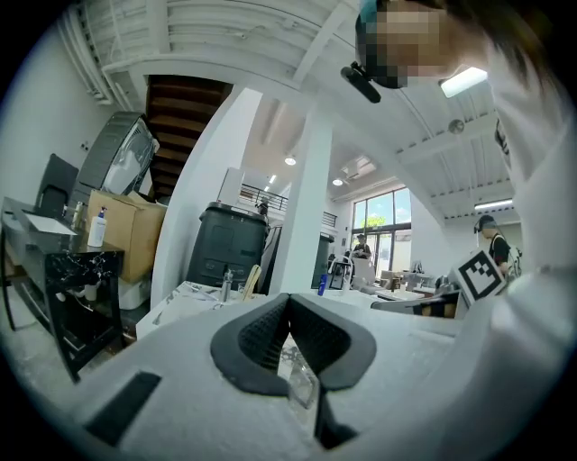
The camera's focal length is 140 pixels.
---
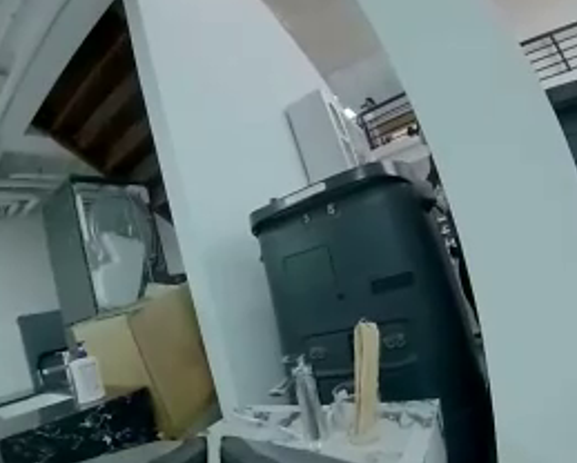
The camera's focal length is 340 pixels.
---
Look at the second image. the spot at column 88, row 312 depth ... 1.609 m
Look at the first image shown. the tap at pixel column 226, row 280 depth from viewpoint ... 0.620 m
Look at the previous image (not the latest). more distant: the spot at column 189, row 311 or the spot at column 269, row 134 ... The spot at column 269, row 134
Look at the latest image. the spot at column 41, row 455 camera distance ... 0.612 m
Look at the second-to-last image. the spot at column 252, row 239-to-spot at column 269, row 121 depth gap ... 3.790 m
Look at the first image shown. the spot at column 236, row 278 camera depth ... 0.987 m
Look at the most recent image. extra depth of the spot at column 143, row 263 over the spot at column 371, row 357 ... 1.354 m
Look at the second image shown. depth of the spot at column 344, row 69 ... 5.977 m
